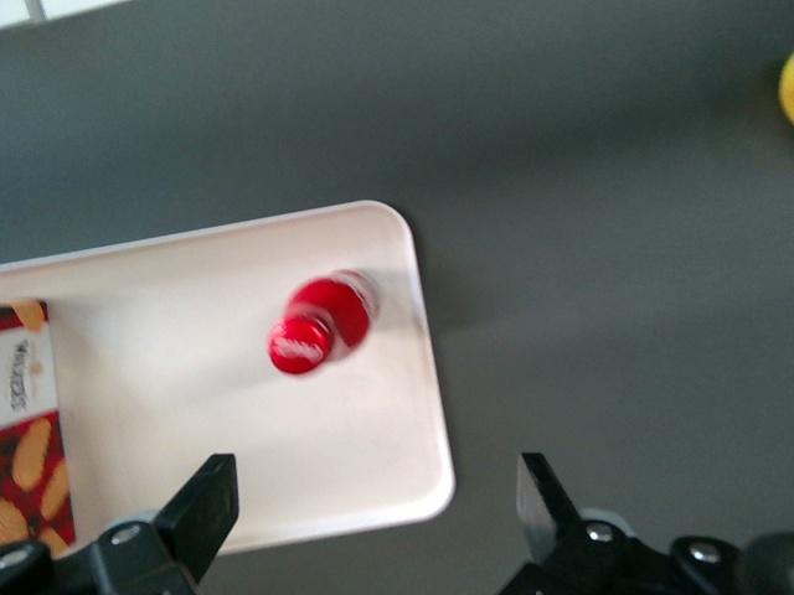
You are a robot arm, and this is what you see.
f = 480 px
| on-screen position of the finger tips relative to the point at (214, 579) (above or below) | above |
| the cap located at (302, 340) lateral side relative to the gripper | left |
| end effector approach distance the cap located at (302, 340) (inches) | 2.3 |
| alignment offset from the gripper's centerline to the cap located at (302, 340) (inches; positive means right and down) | (-1.4, -1.1) |
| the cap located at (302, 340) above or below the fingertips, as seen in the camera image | above |
